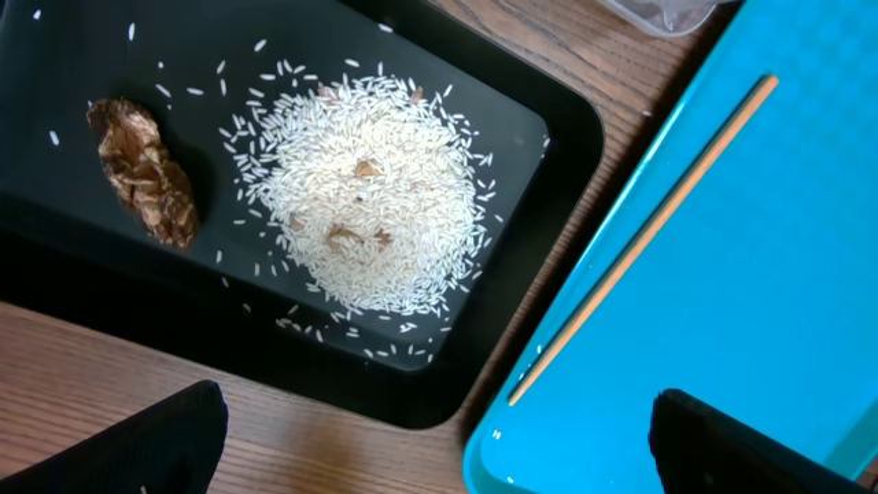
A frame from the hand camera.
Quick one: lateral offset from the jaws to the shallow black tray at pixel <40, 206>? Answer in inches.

Around 7.5 in to the left.

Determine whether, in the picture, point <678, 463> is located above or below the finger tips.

Point <678, 463> appears below the finger tips in the picture.

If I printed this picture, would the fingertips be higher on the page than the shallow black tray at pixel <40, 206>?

No.

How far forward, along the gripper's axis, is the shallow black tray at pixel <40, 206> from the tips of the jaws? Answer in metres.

The shallow black tray at pixel <40, 206>: 0.126 m.

